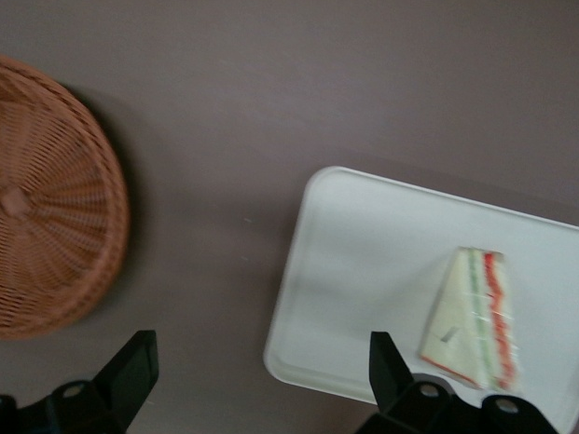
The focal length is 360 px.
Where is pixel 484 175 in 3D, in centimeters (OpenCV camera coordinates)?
(21.2, -4.5, 38.9)

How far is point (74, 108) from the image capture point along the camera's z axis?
34.9 cm

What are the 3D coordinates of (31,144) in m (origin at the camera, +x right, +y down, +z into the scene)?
(-0.283, -0.079, 0.398)

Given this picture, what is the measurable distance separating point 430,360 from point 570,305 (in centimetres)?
17.1

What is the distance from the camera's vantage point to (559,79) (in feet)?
1.209

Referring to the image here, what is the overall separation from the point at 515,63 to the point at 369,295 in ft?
0.951

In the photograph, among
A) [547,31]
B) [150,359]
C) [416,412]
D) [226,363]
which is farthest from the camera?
[226,363]

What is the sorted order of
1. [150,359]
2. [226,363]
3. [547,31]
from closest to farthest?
[150,359] → [547,31] → [226,363]

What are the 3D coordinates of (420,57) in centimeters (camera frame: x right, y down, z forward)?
(13.5, -16.5, 37.2)

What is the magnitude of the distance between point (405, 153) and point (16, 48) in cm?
43.0

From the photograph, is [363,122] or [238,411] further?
[238,411]

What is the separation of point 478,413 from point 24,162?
0.474 metres

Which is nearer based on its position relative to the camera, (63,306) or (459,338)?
(63,306)

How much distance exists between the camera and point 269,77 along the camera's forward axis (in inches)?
15.06

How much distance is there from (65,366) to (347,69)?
0.493m

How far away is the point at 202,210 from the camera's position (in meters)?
0.412

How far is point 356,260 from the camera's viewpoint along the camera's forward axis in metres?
0.412

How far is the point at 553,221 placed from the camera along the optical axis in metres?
0.391

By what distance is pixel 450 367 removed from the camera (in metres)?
0.422

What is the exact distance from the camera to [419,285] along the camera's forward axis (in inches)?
16.27

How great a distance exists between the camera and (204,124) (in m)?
0.394

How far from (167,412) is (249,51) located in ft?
1.470
